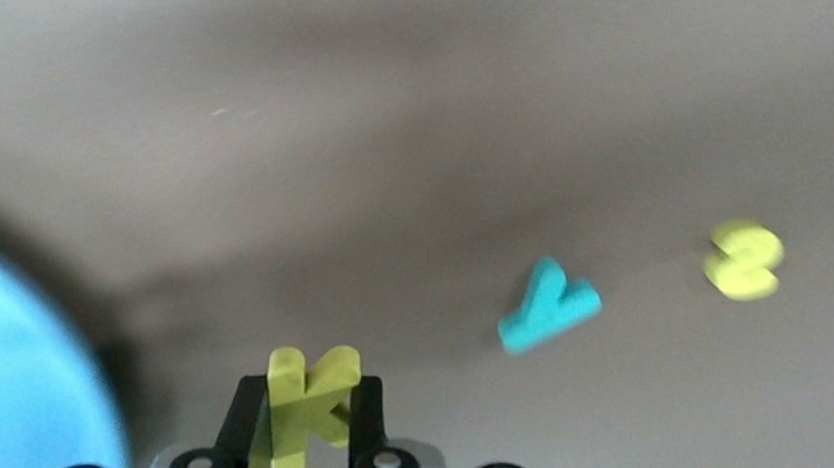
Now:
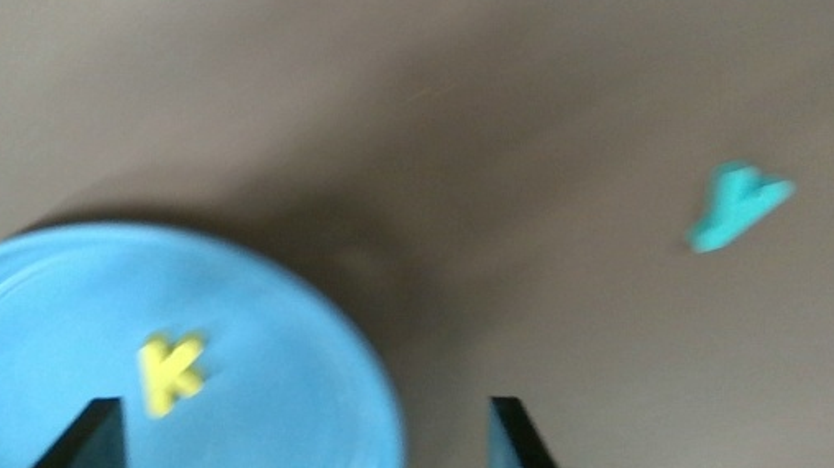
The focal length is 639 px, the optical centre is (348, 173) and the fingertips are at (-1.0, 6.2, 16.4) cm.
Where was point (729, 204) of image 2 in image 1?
[542, 303]
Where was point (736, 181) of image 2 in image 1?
[554, 280]
